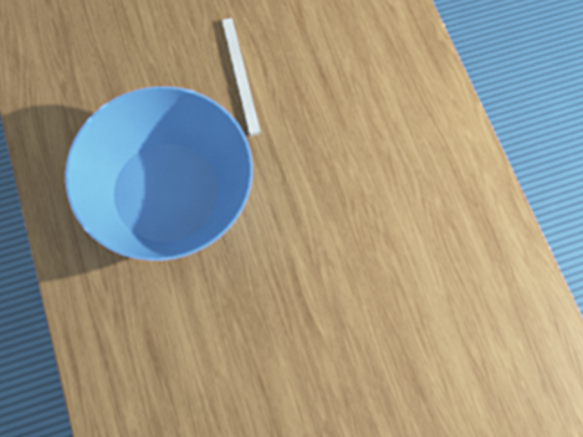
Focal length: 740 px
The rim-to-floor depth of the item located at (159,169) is 0.076 m.
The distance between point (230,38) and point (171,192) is 0.228 m.
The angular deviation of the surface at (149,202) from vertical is 90°.
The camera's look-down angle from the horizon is 73°.
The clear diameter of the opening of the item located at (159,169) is 0.207 m.
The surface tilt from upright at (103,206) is 31°.
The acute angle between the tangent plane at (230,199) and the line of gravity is 29°.
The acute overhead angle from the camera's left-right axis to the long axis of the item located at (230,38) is 76°.
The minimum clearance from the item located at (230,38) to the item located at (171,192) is 0.053 m.
